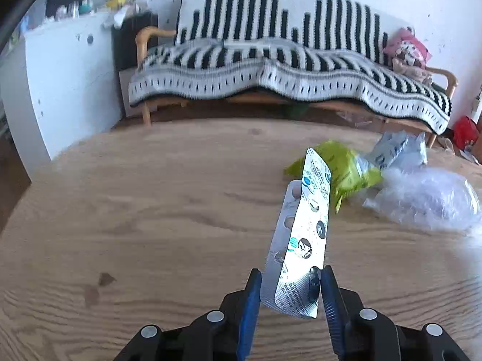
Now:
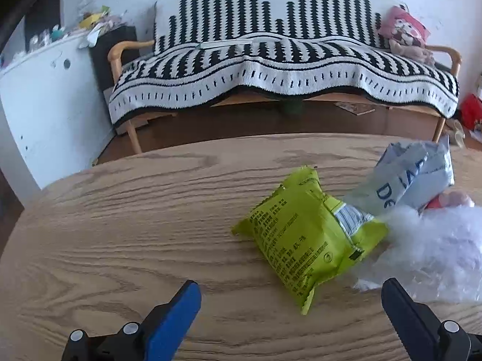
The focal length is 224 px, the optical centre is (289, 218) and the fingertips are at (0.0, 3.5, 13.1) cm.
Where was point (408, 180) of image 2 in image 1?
[395, 153]
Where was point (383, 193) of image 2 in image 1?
[379, 160]
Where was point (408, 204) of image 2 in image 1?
[395, 166]
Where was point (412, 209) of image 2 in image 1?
[397, 168]
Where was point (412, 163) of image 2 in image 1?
[398, 143]
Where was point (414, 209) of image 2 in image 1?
[398, 168]
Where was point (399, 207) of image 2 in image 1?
[389, 168]
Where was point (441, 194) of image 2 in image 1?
[417, 166]
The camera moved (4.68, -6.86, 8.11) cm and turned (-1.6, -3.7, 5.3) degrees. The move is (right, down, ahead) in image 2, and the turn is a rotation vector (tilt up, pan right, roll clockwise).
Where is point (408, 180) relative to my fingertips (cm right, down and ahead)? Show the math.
Same point in image 1: (395, 153)
Lens distortion: too large to triangulate
Estimated depth: about 14.5 cm
Right of the camera: about 8.7 cm
Down from the camera: about -2.8 cm
From the fingertips = (right, down, depth) - fingertips = (8.7, -2.8, 14.5) - (0.0, 3.5, 13.1) = (8.7, -6.3, 1.4) cm
Between the fingers? no
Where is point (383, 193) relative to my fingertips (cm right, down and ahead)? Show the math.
Same point in image 1: (379, 160)
Lens distortion: too large to triangulate
Estimated depth: about 15.8 cm
Right of the camera: about 7.1 cm
Down from the camera: about -1.8 cm
From the fingertips = (right, down, depth) - fingertips = (7.1, -1.8, 15.8) - (0.0, 3.5, 13.1) = (7.1, -5.3, 2.7) cm
Between the fingers? no
